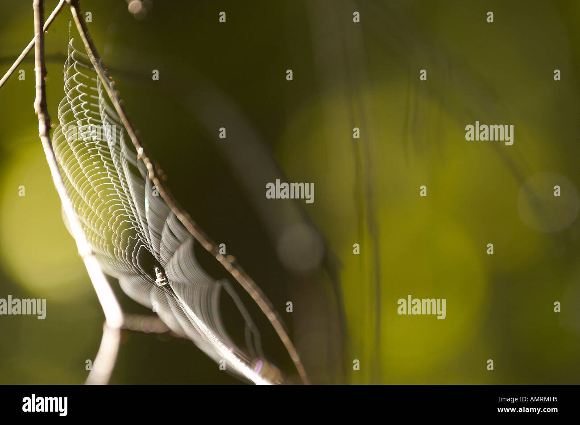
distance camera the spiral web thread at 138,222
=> About 20.6 cm.
